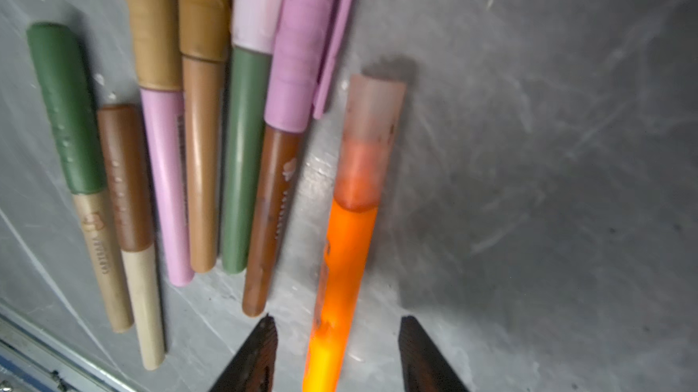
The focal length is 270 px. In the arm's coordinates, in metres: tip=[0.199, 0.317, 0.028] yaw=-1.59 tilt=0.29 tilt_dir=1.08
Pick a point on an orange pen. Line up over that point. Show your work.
Orange pen: pixel (349, 257)
Going straight down, the gripper lands at: (334, 325)
Offset right in the image ≈ 0.005 m
Offset up in the image ≈ 0.028 m
Image right, in the arm's axes = (cos(yaw), sin(yaw)) = (cos(-1.59), sin(-1.59)) = (-0.019, -1.000)
Image up, in the arm's axes = (-sin(yaw), cos(yaw)) = (1.000, -0.019)
Move = offset right × image right + offset up × image up = 0.005 × (-0.019, -1.000) + 0.028 × (1.000, -0.019) = (0.028, -0.006) m
Goal = tip + move = (0.199, 0.317) + (0.028, -0.006) = (0.227, 0.311) m
Length of the move = √(0.028² + (-0.006)²) = 0.029 m
Lined up before the move (within 0.02 m)? 0.029 ≥ 0.02, so no
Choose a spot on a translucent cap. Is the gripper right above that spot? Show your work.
Translucent cap: pixel (371, 134)
Going straight down, the gripper lands at: (334, 325)
Offset right in the image ≈ 0.011 m
Offset up in the image ≈ 0.065 m
Image right, in the arm's axes = (cos(yaw), sin(yaw)) = (cos(-1.59), sin(-1.59)) = (-0.019, -1.000)
Image up, in the arm's axes = (-sin(yaw), cos(yaw)) = (1.000, -0.019)
Move = offset right × image right + offset up × image up = 0.011 × (-0.019, -1.000) + 0.065 × (1.000, -0.019) = (0.065, -0.012) m
Goal = tip + move = (0.199, 0.317) + (0.065, -0.012) = (0.264, 0.305) m
Length of the move = √(0.065² + (-0.012)²) = 0.066 m
Lined up (within 0.02 m)? 0.066 ≥ 0.02, so no
